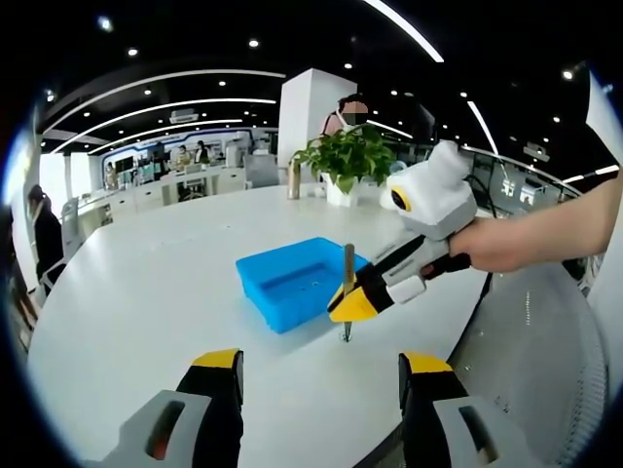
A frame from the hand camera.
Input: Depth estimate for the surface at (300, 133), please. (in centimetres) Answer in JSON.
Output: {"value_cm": 270.5}
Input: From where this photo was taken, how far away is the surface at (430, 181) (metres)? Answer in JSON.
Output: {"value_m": 0.148}
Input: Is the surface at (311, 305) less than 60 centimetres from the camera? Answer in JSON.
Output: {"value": true}
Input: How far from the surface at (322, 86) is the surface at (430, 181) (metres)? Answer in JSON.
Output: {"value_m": 3.305}
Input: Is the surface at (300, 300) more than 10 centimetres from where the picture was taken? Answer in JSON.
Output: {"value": true}
